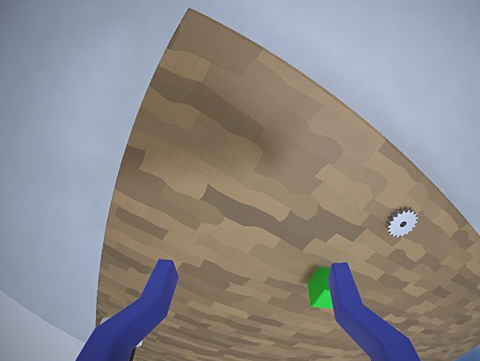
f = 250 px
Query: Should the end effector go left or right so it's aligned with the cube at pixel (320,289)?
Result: To reach the cube at pixel (320,289), the hand has to go right.
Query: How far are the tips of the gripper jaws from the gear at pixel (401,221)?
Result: Distance from the claw tips to the gear at pixel (401,221) is estimated at 0.176 m.
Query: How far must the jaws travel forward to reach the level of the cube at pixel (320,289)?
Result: Along the gripper's pointing direction, the cube at pixel (320,289) lies ahead of the fingertips by 0.072 m.
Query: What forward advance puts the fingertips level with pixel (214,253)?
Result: The fingertips would come level with pixel (214,253) after a forward move of 0.097 m.
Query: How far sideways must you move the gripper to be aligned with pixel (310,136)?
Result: Lining my fingers up with pixel (310,136) takes a sideways move of 0.042 m to the right.
